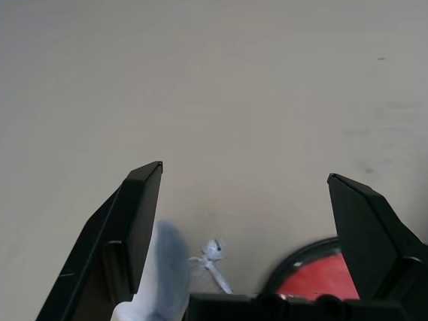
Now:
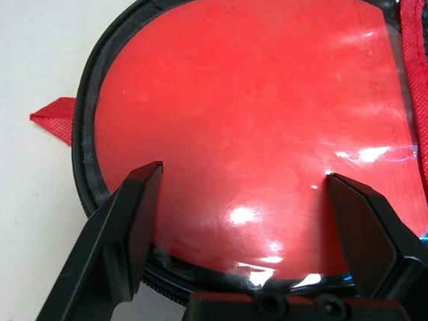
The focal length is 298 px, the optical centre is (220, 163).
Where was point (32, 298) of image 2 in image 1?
out of view
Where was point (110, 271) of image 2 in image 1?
on the gripper
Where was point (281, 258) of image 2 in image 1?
out of view
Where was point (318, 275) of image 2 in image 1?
out of view
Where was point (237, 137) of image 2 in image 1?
out of view
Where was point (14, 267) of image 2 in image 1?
out of view
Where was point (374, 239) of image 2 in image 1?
on the gripper
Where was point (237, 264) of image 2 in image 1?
out of view
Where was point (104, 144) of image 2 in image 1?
out of view
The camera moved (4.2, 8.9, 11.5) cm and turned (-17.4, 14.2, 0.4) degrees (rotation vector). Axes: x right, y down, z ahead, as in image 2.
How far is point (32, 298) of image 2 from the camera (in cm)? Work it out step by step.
Same point in image 1: out of view, so can't triangulate
Depth ≈ 13.1 cm
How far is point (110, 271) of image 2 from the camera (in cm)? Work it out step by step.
Same point in image 1: it moves with the camera, so can't triangulate
Depth ≈ 8.0 cm
